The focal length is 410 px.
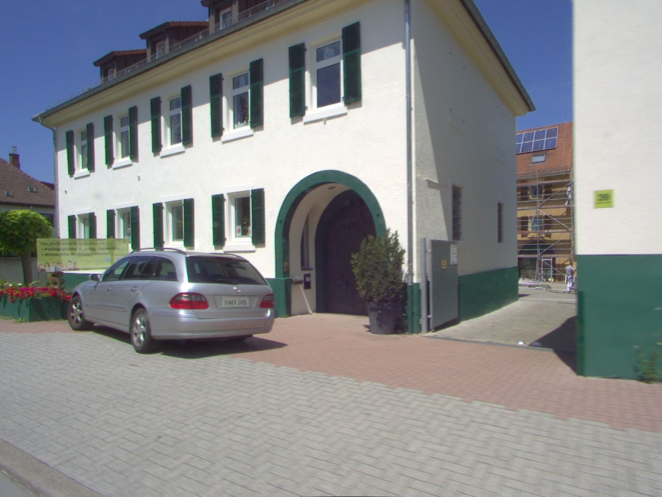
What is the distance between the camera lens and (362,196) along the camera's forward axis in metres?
9.96

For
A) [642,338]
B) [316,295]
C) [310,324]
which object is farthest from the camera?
[316,295]

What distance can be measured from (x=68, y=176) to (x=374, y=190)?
640 inches

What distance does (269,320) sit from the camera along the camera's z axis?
6257 millimetres

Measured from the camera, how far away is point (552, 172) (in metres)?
33.9

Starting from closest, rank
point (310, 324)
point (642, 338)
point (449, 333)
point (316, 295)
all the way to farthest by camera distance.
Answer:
1. point (642, 338)
2. point (449, 333)
3. point (310, 324)
4. point (316, 295)

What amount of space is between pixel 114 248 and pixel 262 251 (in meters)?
3.91

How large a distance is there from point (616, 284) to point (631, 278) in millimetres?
163

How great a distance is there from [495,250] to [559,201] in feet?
77.8

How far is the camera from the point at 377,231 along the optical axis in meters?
9.66

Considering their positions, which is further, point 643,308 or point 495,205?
point 495,205

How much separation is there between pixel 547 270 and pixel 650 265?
33.7 meters

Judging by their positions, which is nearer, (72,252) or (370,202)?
(370,202)

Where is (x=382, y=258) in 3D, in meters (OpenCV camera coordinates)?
(1.08, 0.21, 8.50)

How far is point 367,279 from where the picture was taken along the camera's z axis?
873cm

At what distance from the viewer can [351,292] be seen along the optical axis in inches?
489

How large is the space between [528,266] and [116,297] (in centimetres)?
3568

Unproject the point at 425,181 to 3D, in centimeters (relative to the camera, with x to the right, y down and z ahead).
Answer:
(226, -152, 959)

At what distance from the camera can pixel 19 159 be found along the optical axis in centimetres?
3995

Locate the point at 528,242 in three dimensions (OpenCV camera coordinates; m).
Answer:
(17.52, -0.54, 35.28)

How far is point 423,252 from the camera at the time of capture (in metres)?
9.18

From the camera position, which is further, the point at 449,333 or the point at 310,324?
the point at 310,324

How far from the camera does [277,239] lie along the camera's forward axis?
1157 centimetres
